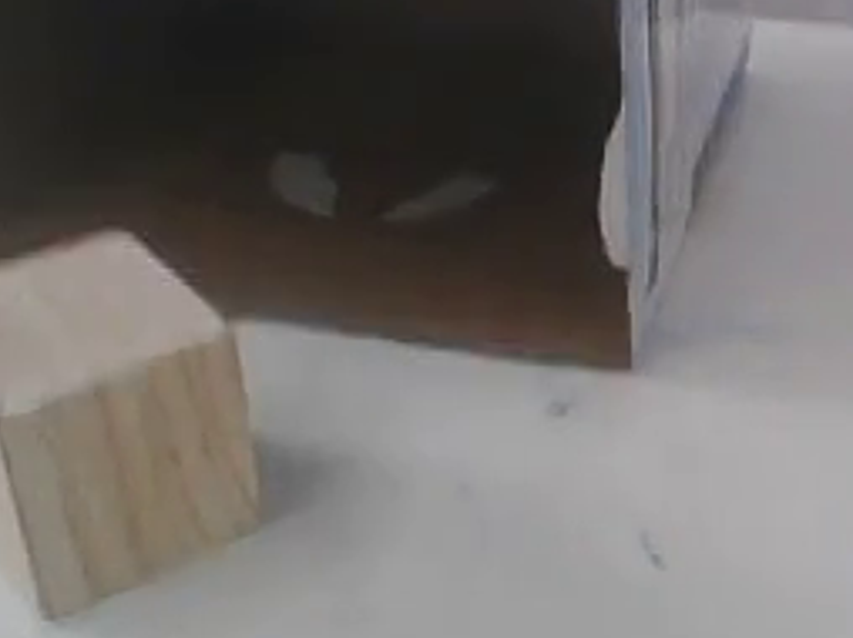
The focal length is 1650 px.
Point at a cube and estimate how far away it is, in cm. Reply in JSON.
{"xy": [88, 404], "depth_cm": 38.5}
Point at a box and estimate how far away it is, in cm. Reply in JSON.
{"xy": [344, 1], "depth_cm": 46.5}
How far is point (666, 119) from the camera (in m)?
0.500
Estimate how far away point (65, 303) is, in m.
0.410
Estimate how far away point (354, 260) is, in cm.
54.1
